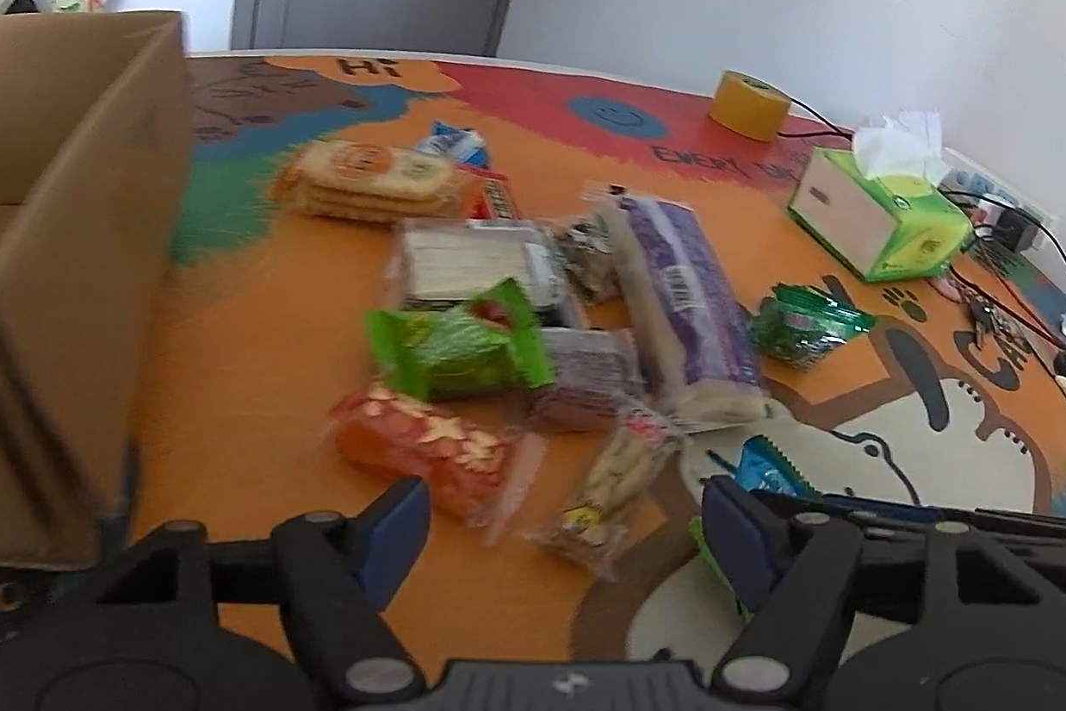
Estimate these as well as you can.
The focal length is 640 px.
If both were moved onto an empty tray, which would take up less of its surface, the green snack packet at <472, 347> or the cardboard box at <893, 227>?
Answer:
the green snack packet
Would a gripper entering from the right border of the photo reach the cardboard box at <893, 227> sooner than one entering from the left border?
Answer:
yes
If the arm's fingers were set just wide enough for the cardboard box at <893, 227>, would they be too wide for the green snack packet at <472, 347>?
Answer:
yes
